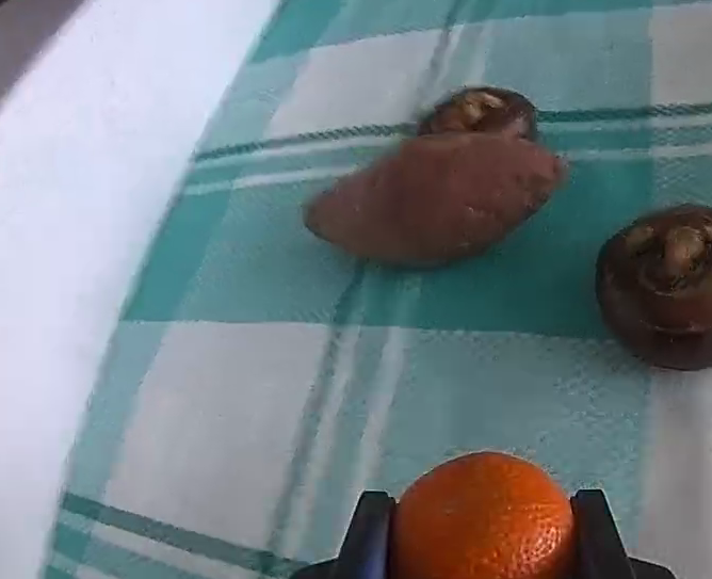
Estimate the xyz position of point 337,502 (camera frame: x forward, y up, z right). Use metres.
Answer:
(0.177, -0.059, -0.006)

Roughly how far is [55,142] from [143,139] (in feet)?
0.182

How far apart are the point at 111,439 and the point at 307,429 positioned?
87 millimetres

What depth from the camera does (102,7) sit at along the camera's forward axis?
0.265m

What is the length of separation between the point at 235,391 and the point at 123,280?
0.308ft

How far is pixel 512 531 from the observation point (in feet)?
0.332

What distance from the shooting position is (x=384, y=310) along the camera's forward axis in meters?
0.210

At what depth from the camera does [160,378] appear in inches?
9.41

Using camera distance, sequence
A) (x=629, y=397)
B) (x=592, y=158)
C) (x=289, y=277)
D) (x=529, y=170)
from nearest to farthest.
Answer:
(x=629, y=397) < (x=529, y=170) < (x=592, y=158) < (x=289, y=277)

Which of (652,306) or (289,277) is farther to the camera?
(289,277)

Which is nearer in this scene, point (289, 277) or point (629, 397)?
point (629, 397)

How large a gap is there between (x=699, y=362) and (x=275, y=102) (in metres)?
0.246

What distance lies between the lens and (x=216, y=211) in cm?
28.7

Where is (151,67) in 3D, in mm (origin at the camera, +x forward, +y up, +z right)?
(299, 108, -103)

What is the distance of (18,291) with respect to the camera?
223 millimetres

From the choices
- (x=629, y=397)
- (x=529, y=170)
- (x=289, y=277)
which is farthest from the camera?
(x=289, y=277)

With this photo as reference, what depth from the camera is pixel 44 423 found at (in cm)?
22.9

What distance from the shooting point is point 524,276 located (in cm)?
19.5

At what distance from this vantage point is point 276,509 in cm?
18.4

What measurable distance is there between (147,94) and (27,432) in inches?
6.40

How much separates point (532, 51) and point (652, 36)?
5.3 centimetres

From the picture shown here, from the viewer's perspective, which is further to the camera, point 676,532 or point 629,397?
point 629,397

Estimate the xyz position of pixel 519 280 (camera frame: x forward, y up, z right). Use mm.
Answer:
(195, 3, 49)
